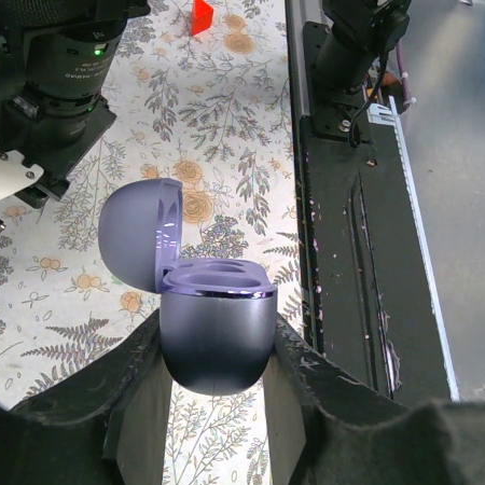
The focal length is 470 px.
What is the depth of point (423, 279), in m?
0.47
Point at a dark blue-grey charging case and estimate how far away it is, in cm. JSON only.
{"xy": [217, 315], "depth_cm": 9.8}
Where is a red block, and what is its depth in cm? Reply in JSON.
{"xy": [201, 22], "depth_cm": 56.4}
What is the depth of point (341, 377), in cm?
9.0
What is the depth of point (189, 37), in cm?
56.7
